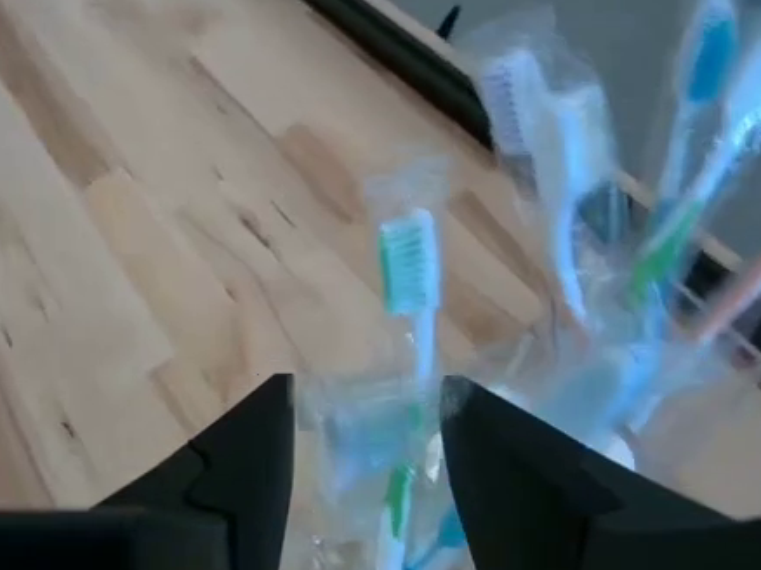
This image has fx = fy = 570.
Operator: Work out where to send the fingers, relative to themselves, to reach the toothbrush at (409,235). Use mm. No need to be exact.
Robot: right by 15; up by 19; forward by 53
